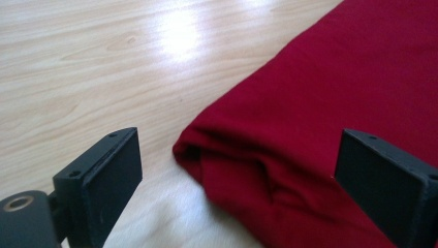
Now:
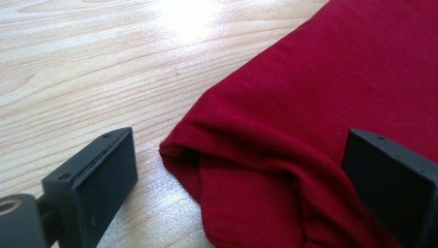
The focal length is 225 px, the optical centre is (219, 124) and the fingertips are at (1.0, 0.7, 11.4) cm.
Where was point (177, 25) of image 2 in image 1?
[178, 64]
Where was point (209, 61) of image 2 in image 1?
[203, 90]
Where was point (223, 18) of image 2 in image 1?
[212, 57]
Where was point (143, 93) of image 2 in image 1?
[157, 114]
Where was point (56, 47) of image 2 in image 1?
[91, 84]
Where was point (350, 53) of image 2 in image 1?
[302, 78]
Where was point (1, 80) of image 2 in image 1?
[55, 109]
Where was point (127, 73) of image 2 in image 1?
[145, 101]
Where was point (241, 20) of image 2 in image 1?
[225, 59]
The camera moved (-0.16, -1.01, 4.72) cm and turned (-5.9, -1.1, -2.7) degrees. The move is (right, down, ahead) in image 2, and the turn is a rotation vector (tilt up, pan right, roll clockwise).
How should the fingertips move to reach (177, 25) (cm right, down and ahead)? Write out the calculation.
Match in image 1: (178, 64)
Lens distortion: small
With the camera's turn undone = (178, 64) rotated by (5.9, 1.1, 2.7) degrees = (185, 37)
Shift in y = 37 - 25 = 12 px
Pixels from centre = 37 - 124 = -87 px
Depth = (focal length * move down - pixels from centre * move ahead) / shift = (225 * (-1.01) - (-87) * 4.72) / 12 = (-227.25 - (-410.64)) / 12 = 183.39 / 12 = 15.3 cm
Right of the camera = (x - centre x) * depth / focal length = (177 - 219) * 15.3 / 225 = -2.9 cm
Down from the camera = (y - centre y) * depth / focal length = (25 - 124) * 15.3 / 225 = -6.7 cm
From the fingertips = (right, down, depth) - fingertips = (-2.9, -6.7, 15.3) - (1.0, 0.7, 11.4) = (-3.9, -7.4, 3.9) cm
Between the fingers? no
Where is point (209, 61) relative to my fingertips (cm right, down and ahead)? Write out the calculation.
Match in image 1: (203, 90)
Lens distortion: small
With the camera's turn undone = (203, 90) rotated by (5.9, 1.1, 2.7) degrees = (209, 65)
Shift in y = 65 - 61 = 4 px, too small to triangulate
Depth by eye ~ 13.1 cm
Right of the camera = (x - centre x) * depth / focal length = (209 - 219) * 13.1 / 225 = -0.6 cm
Down from the camera = (y - centre y) * depth / focal length = (61 - 124) * 13.1 / 225 = -3.7 cm
From the fingertips = (right, down, depth) - fingertips = (-0.6, -3.7, 13.1) - (1.0, 0.7, 11.4) = (-1.6, -4.4, 1.7) cm
Between the fingers? no
